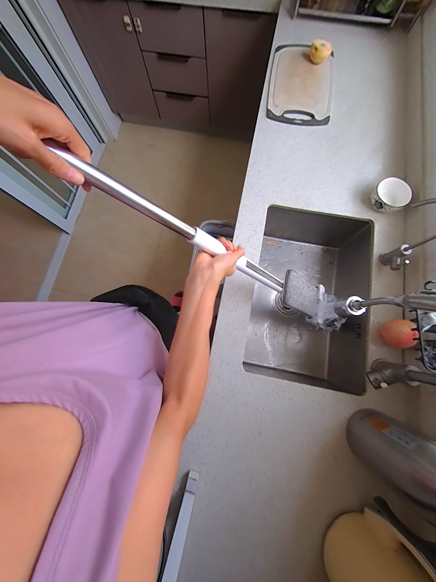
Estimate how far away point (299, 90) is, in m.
0.77
